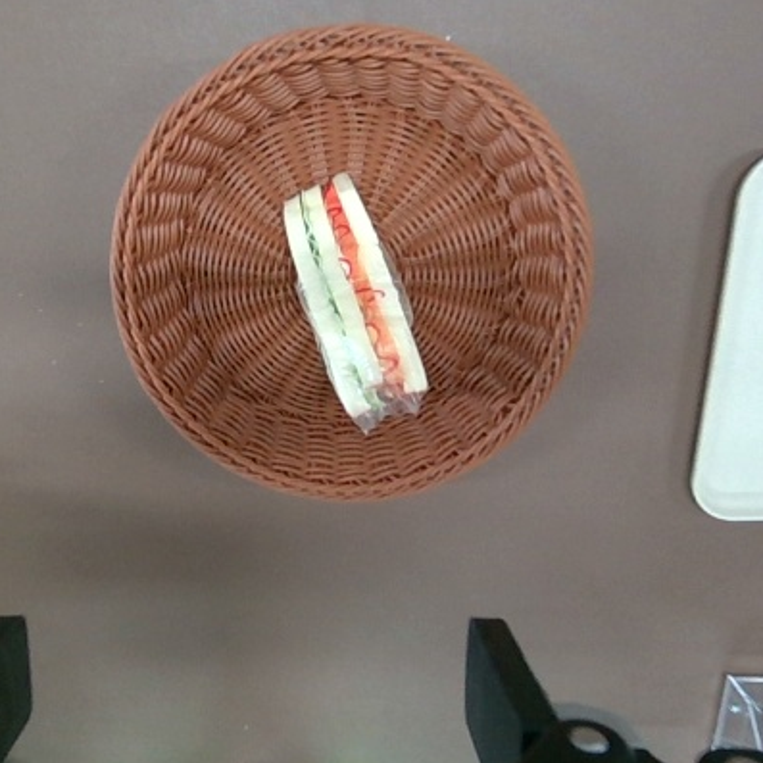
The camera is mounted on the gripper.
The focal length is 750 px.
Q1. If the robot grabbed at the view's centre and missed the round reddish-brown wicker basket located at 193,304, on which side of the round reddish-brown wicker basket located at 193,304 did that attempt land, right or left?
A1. Right.

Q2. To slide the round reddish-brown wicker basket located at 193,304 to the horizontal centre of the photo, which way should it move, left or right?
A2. Right.

